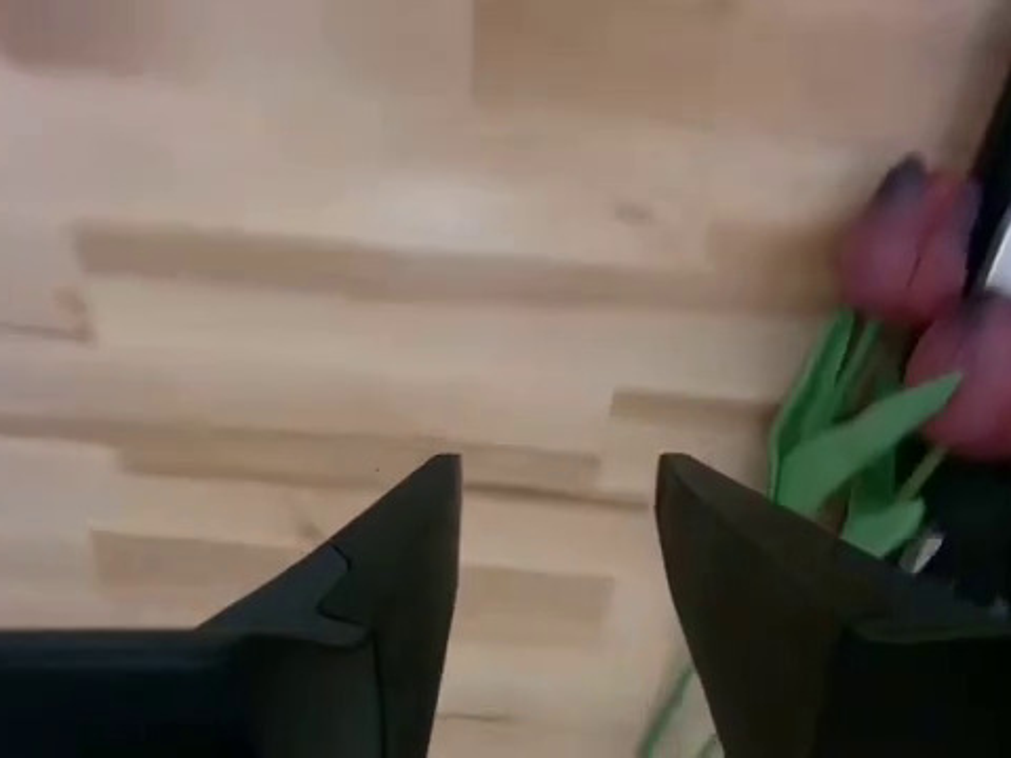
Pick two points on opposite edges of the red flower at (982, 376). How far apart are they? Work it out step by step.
Physical size ≈ 4.6 cm
Opposite edges: (962, 456), (1004, 297)
Size in the image = √((1004 − 962)² + (456 − 297)²) = 164 px
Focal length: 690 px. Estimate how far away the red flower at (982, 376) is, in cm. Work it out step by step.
Depth = focal length × physical size ÷ size in the image = 690 × 4.6 ÷ 164 = 19.4 cm
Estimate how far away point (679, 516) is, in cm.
9.5
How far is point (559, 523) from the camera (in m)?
0.267
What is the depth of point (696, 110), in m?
0.196
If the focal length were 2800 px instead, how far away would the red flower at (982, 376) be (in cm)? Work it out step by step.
Depth = focal length × physical size ÷ size in the image = 2800 × 4.6 ÷ 164 = 78.5 cm
